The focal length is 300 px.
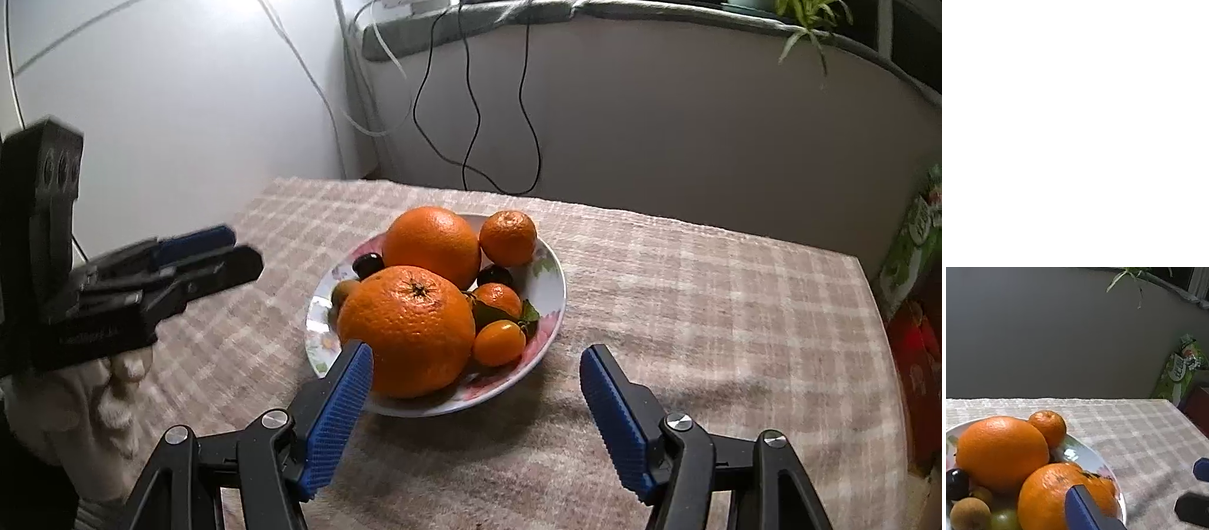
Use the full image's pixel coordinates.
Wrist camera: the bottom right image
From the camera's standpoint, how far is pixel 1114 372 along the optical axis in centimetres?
90.0

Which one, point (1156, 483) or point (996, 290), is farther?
point (996, 290)

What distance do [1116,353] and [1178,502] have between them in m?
0.722

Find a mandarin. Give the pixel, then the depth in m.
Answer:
(1047,427), 0.269 m

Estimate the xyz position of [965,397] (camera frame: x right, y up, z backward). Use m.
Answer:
(-0.266, 0.004, -0.675)

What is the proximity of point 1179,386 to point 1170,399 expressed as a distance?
6.0cm

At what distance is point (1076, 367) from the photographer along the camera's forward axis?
808 mm

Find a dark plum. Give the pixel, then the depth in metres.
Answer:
(954, 483), 0.197 metres

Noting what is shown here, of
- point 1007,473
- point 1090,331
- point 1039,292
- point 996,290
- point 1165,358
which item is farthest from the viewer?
point 1165,358

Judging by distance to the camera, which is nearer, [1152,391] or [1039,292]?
[1039,292]

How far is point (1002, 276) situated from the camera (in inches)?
22.29

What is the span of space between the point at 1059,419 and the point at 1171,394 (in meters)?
0.800

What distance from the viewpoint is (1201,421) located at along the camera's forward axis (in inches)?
37.11

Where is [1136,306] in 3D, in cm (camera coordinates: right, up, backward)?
(17.8, 25.3, -80.3)

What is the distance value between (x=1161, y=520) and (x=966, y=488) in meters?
0.210

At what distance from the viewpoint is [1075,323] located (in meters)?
0.726

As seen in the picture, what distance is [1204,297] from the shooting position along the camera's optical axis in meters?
2.029

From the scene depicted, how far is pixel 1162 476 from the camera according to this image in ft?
1.184

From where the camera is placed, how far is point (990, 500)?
0.209 m
